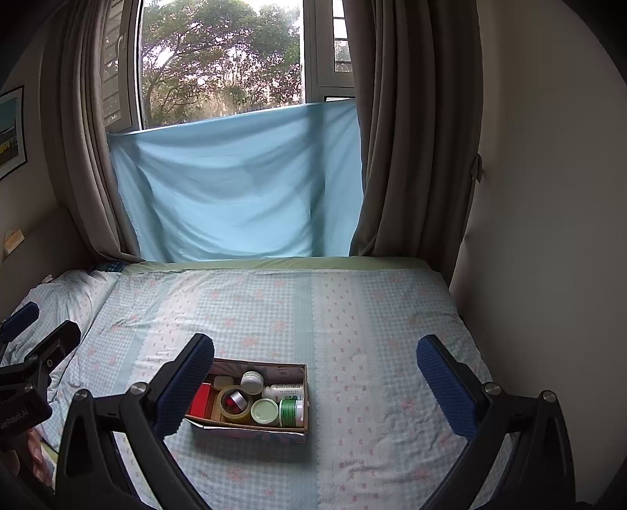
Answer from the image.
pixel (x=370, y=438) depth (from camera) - 46 cm
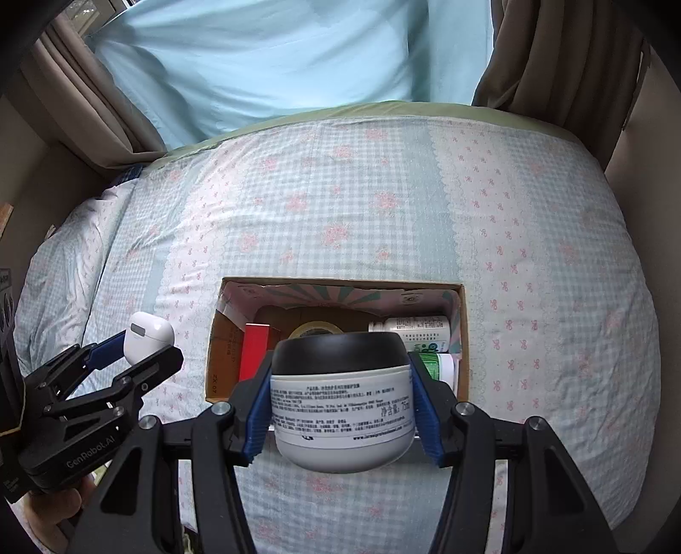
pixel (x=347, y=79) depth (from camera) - 67 cm
